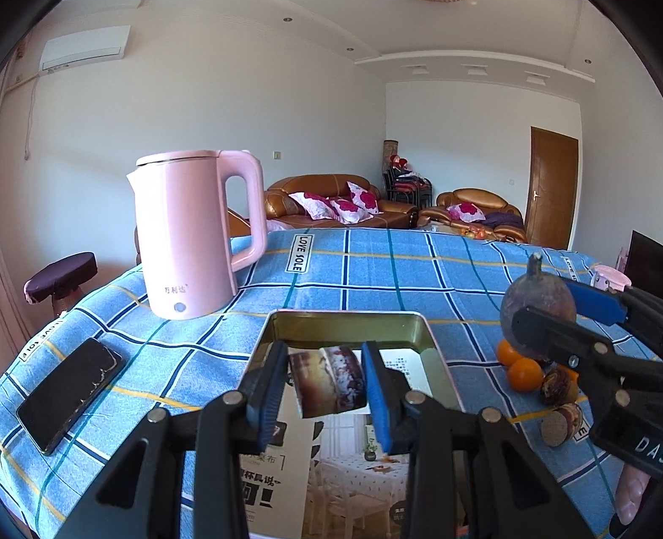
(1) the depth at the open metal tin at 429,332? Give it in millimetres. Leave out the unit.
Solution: 211
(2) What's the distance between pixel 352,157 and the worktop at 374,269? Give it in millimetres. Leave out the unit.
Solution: 3610
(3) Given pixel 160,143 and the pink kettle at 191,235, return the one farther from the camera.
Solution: pixel 160,143
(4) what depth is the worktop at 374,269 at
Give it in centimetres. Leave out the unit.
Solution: 40.7
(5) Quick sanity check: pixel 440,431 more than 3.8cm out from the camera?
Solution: Yep.
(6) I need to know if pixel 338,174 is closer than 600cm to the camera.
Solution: Yep.
